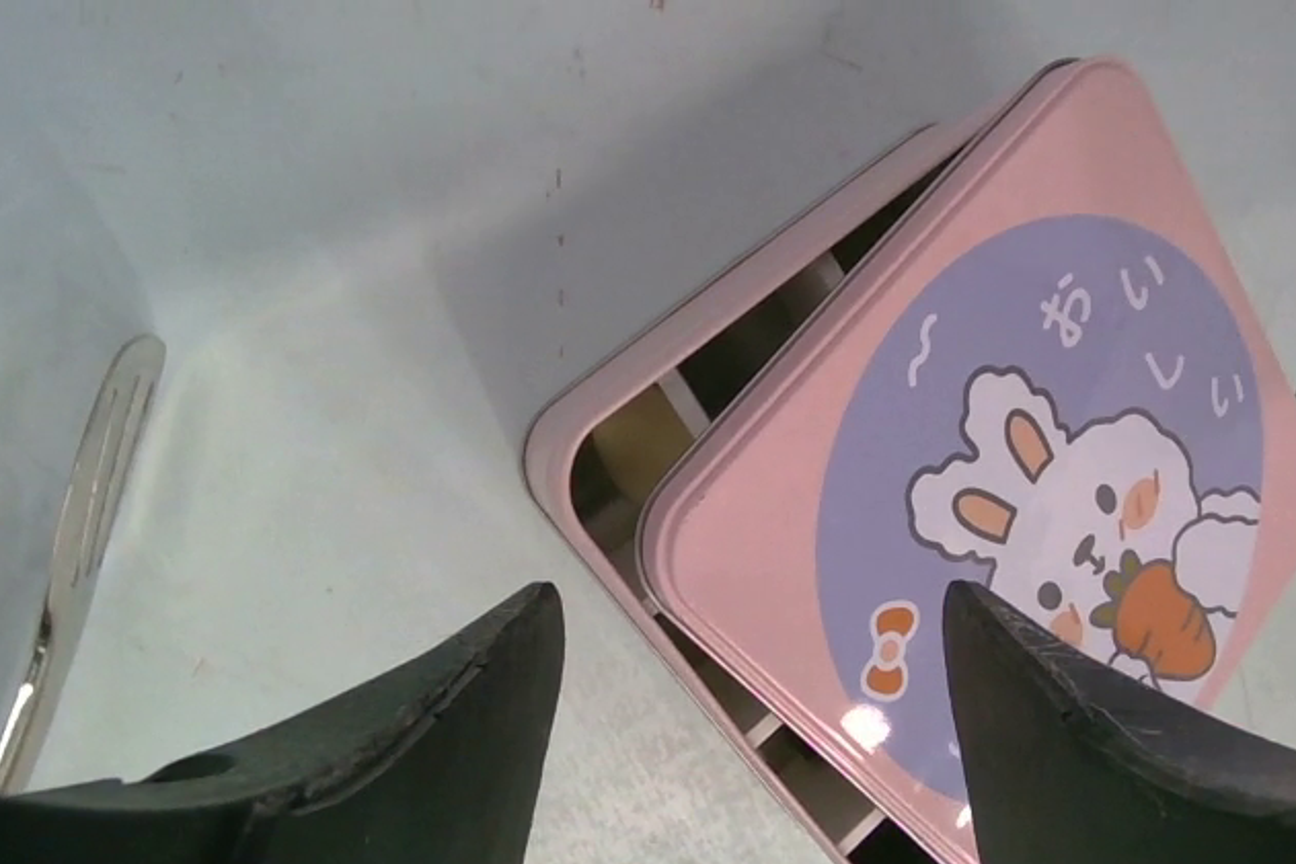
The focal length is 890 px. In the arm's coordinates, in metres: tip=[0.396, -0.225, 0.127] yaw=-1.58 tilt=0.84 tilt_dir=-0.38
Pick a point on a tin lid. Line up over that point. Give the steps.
Tin lid: at (1023, 429)
Where the gripper would land: (672, 553)
Gap right in the image ≈ 0.096 m
Gap up in the image ≈ 0.025 m
Image right, in the arm's axes = (cos(yaw), sin(yaw)) = (cos(-1.58), sin(-1.58)) = (-0.009, -1.000)
Image up, in the arm's axes = (-sin(yaw), cos(yaw)) = (1.000, -0.009)
Move = gap right × image right + gap up × image up = 0.096 × (-0.009, -1.000) + 0.025 × (1.000, -0.009) = (0.024, -0.096) m
Target = tip + move = (0.396, -0.225) + (0.024, -0.096) = (0.420, -0.321) m
Distance to move = √(0.024² + (-0.096)²) = 0.099 m
Lined up before moving (within 0.02 m)? 0.099 ≥ 0.02, so no
